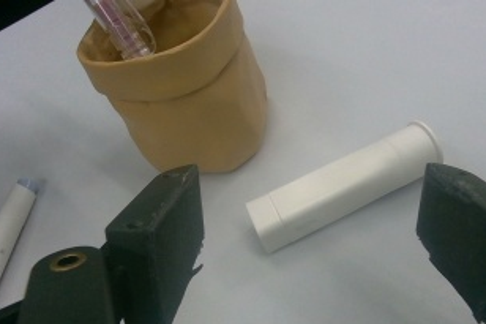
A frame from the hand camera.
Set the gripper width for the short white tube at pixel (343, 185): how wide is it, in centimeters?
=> 2.4 cm.
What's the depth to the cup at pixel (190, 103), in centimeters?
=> 14.6 cm.
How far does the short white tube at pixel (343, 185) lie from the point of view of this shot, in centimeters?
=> 14.8 cm.
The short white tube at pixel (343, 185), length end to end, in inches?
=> 3.5 in.
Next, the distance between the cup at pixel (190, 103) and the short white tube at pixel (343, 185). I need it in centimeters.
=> 7.4 cm.
